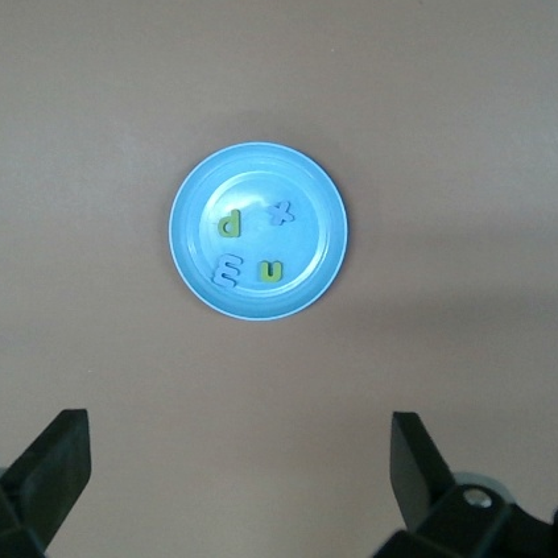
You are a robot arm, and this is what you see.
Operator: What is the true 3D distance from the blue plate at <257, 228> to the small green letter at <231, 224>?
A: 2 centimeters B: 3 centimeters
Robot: B
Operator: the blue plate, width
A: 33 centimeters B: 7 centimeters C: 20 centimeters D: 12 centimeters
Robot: C
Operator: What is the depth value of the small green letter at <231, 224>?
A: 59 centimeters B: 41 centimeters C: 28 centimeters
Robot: A
